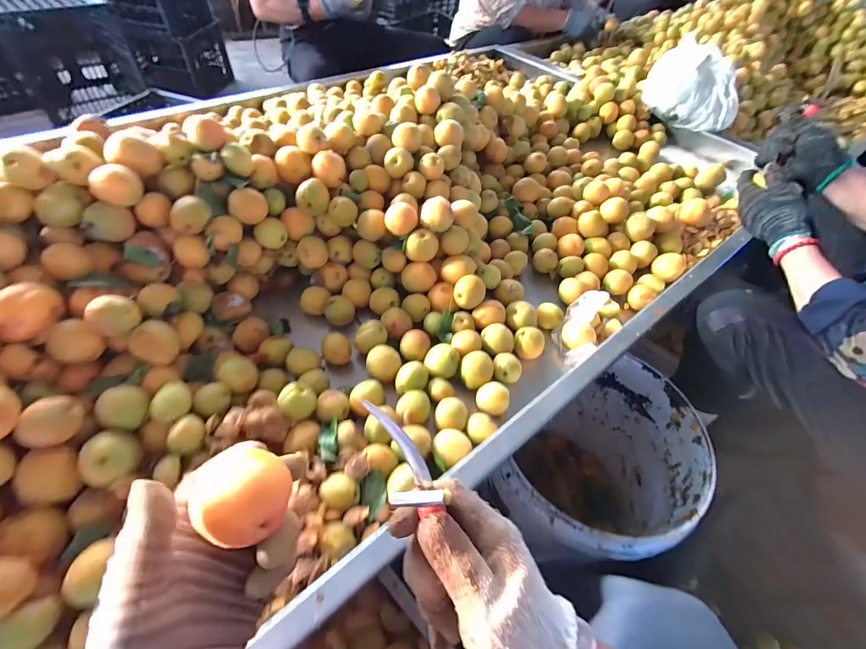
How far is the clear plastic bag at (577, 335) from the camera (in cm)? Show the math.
Edge pixels: (588, 291), (566, 370)
Real size ~ 12.2 cm
Size in pixels = sqrt((588 - 566)**2 + (370 - 291)**2) = 82 px
Focal length ~ 390 px
Distance = focal length * real size / size in pixels = 390 * 12.2 / 82 = 58.0 cm
